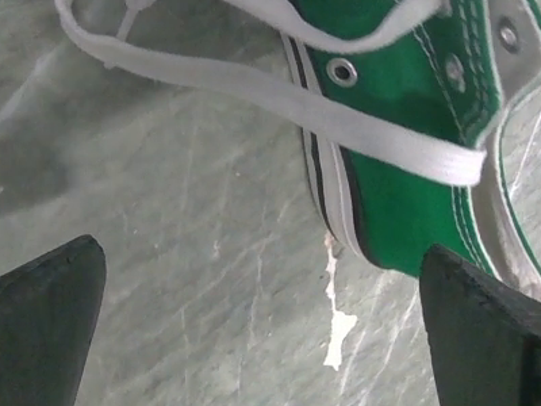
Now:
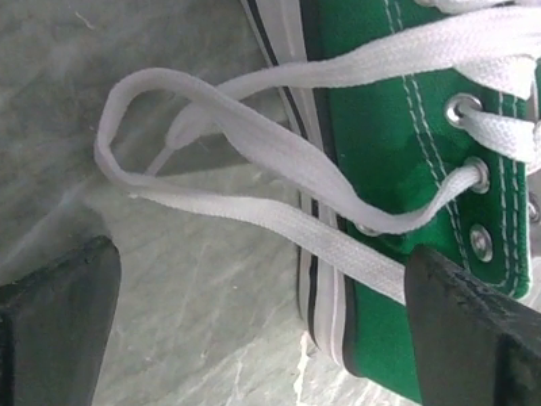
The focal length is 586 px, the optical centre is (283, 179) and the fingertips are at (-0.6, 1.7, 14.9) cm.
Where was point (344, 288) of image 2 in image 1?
[342, 161]
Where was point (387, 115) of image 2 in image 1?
out of view
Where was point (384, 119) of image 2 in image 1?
out of view
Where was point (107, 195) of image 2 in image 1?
[82, 66]
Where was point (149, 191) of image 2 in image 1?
[122, 57]
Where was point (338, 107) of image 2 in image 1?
out of view
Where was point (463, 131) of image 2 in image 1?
out of view
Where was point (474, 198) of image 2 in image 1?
[441, 23]
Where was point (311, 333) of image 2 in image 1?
[327, 225]
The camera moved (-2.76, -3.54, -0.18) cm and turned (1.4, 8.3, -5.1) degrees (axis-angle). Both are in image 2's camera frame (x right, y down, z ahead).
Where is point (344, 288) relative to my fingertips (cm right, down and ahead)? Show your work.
Match in image 1: (342, 161)
Lens distortion: small
With the camera's turn undone = (342, 161) rotated by (-1.4, -8.3, 5.1) degrees = (258, 177)
Parallax in y = 177 - 288 = -111 px
Pixels from centre = 177 - 179 = -2 px
Depth = (focal length × move down - pixels from centre × move ahead) / parallax = (586 × (-3.54) - (-2) × (-0.18)) / (-111) = (-2074.44 - 0.36) / (-111) = -2074.8 / (-111) = 18.7 cm
Right of the camera = (x - centre x) × depth / focal length = (344 - 283) × 18.7 / 586 = 1.9 cm
Down from the camera = (y - centre y) × depth / focal length = (288 - 179) × 18.7 / 586 = 3.5 cm
Offset = (right, down, depth) - fingertips = (1.9, 3.5, 18.7) - (-0.6, 1.7, 14.9) = (2.5, 1.8, 3.8) cm
Is that point where the fingertips would close? no
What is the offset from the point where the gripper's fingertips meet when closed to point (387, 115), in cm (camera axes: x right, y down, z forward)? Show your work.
Match in image 1: out of view, so can't triangulate
Depth ≈ 13.6 cm
Right of the camera = (x - centre x) × depth / focal length = (387 - 283) × 13.6 / 586 = 2.4 cm
Down from the camera = (y - centre y) × depth / focal length = (115 - 179) × 13.6 / 586 = -1.5 cm
Offset = (right, down, depth) - fingertips = (2.4, -1.5, 13.6) - (-0.6, 1.7, 14.9) = (3.0, -3.2, -1.3) cm
Is that point where the fingertips would close? no
